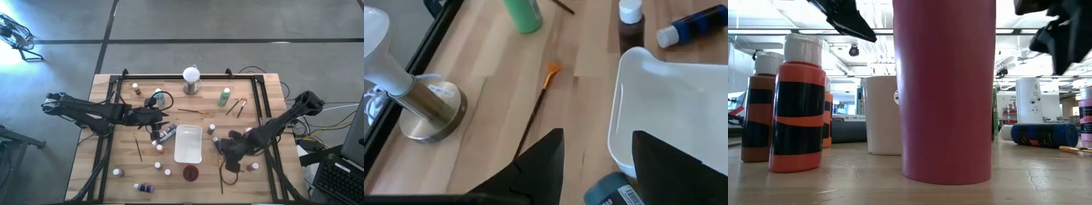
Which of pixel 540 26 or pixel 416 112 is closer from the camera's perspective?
pixel 416 112

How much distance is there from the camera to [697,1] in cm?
39.8

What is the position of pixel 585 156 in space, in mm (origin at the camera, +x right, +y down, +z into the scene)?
(49, 65, 323)

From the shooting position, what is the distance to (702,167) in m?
0.069

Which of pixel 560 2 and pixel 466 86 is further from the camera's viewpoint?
pixel 560 2

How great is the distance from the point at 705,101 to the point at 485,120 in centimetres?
29.5

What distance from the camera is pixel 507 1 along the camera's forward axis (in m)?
0.420

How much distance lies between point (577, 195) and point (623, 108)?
112mm

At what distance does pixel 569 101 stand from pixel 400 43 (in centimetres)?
199.1

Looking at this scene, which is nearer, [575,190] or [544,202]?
[544,202]

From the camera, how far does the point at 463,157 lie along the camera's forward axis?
372 mm

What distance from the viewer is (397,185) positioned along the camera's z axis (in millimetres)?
378

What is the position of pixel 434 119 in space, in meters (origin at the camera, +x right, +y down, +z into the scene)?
(-0.157, 0.024, 0.396)

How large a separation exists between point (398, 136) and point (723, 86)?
1.483ft

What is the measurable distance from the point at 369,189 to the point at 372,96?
17.3 cm

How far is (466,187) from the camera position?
1.138ft

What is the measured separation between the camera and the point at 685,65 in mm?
285

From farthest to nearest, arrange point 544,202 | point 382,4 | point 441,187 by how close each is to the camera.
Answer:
point 382,4, point 441,187, point 544,202

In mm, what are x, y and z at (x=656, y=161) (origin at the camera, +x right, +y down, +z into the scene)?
(34, 18, 79)

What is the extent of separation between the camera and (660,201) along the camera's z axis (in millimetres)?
77

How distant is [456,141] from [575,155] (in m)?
0.173

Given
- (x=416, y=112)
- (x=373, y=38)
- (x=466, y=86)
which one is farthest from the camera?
(x=466, y=86)

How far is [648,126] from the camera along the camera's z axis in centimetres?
31.4
